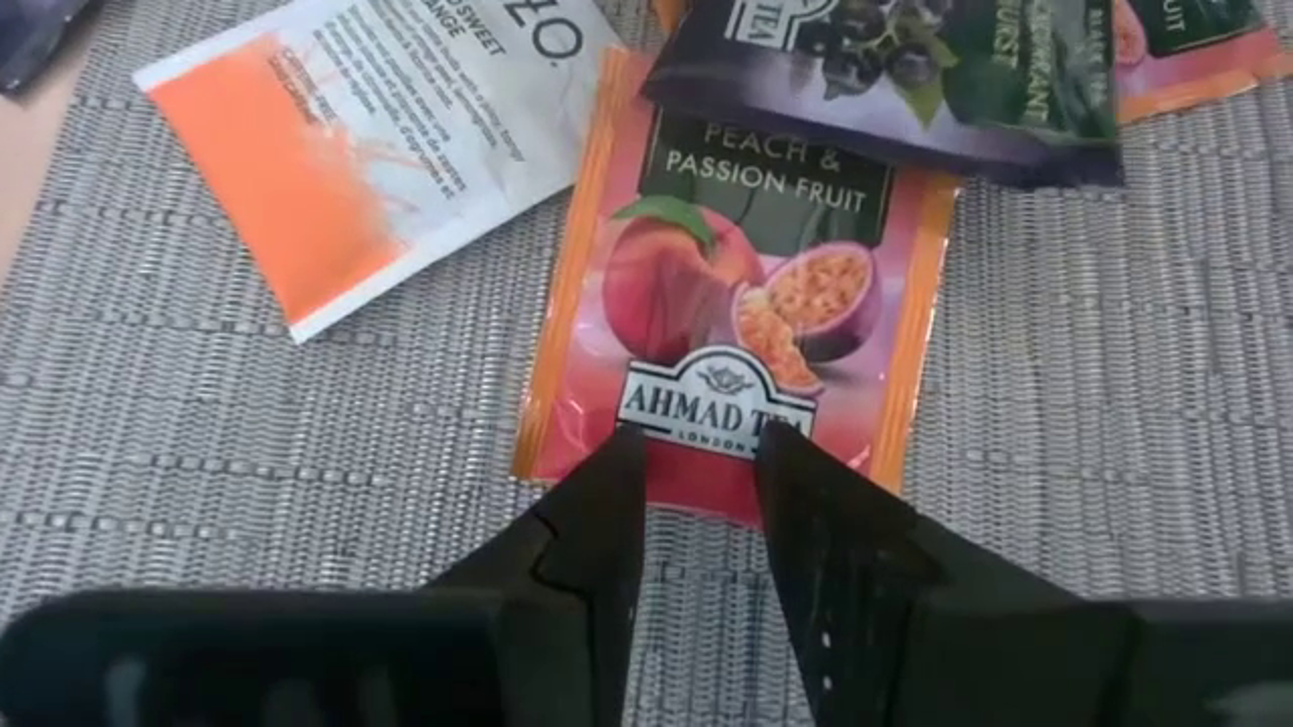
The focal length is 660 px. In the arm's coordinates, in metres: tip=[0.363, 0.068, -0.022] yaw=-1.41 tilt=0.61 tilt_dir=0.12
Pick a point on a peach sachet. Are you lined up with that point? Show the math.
Peach sachet: at (738, 303)
Where the gripper would land, going straight down: (709, 474)
Error right in the picture ≈ 0.004 m
Error up in the picture ≈ 0.026 m
Picture right, in the arm's axes = (cos(yaw), sin(yaw)) = (cos(-1.41), sin(-1.41)) = (0.160, -0.987)
Picture up, in the arm's axes = (-sin(yaw), cos(yaw)) = (0.987, 0.160)
Move = error right × picture right + error up × picture up = 0.004 × (0.160, -0.987) + 0.026 × (0.987, 0.160) = (0.026, 0.000) m
New position = tip + move = (0.363, 0.068) + (0.026, 0.000) = (0.389, 0.068) m
Length of the move = √(0.026² + 0.000²) = 0.026 m
Lined up (within 0.02 m)? 0.026 ≥ 0.02, so no
